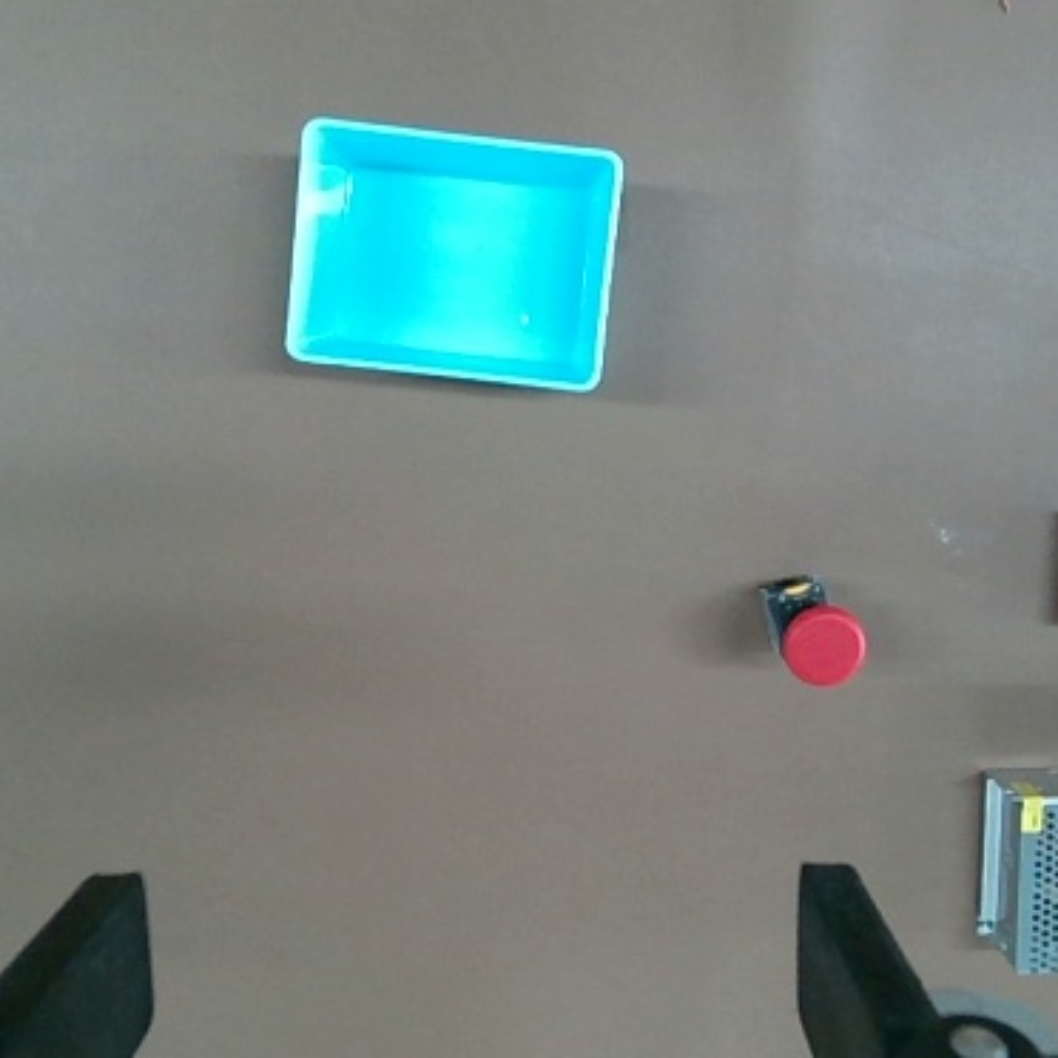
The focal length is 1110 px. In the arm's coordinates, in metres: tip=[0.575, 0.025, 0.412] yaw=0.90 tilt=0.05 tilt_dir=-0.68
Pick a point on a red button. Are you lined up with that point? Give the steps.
Red button: at (820, 644)
Where the gripper would land: (530, 490)
Error right in the image ≈ 0.135 m
Error up in the image ≈ -0.066 m
Image right, in the arm's axes = (cos(yaw), sin(yaw)) = (cos(0.90), sin(0.90)) = (0.622, 0.783)
Image up, in the arm's axes = (-sin(yaw), cos(yaw)) = (-0.783, 0.622)
Move = error right × image right + error up × image up = 0.135 × (0.622, 0.783) + (-0.066) × (-0.783, 0.622) = (0.136, 0.065) m
Goal = tip + move = (0.575, 0.025) + (0.136, 0.065) = (0.711, 0.090) m
Length of the move = √(0.136² + 0.065²) = 0.151 m
Lined up (within 0.02 m)? 0.151 ≥ 0.02, so no
